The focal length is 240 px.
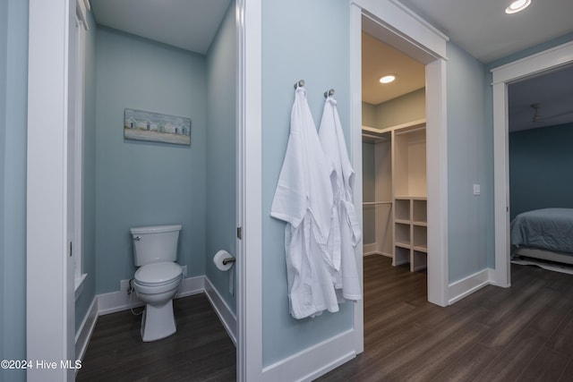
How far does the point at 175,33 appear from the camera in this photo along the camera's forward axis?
7.07ft

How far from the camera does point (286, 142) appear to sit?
4.10 feet

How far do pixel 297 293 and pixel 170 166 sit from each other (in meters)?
1.81

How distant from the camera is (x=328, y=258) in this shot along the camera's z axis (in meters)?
1.21

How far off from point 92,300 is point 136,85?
6.08 ft

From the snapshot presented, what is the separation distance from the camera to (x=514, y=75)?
247 cm

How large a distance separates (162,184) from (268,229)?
158cm

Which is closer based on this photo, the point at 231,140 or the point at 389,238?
the point at 231,140

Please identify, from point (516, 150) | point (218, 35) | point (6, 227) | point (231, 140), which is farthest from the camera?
point (516, 150)

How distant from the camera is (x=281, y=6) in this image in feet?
4.10

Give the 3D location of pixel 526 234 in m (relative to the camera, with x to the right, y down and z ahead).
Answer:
(3.55, 0.65, 3.53)

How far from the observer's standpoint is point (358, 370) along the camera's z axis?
1.35m

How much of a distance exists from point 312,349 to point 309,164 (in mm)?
1007

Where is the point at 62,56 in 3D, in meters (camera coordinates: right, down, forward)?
(-0.79, -0.47, 0.84)

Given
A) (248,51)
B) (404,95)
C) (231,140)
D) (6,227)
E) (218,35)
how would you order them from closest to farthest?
1. (6,227)
2. (248,51)
3. (231,140)
4. (218,35)
5. (404,95)

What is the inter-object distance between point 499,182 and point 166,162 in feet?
11.4

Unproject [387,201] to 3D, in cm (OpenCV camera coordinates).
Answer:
(158, 17, 374)

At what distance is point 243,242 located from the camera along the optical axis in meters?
1.13

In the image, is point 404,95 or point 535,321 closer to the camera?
point 535,321

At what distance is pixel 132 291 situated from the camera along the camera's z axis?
6.88 feet

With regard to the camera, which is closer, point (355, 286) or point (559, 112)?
point (355, 286)

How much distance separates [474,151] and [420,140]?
99 centimetres

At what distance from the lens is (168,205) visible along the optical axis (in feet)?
7.60
